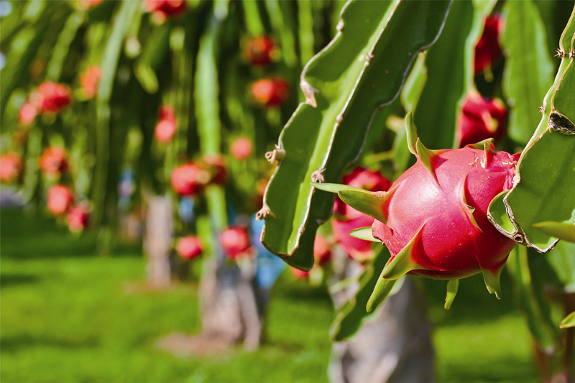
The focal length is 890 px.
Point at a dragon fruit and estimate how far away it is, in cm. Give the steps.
Pixel: (440, 215)
Edge pixels: (383, 242), (514, 174)
Apparent span = sqrt((514 - 383)^2 + (242 - 174)^2) = 148 px
Actual span ≈ 10.5 cm
Depth = focal length * actual span / apparent span = 890 * 10.5 / 148 = 63.1 cm
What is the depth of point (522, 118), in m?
0.893
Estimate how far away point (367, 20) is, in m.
0.812
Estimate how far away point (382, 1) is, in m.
0.807
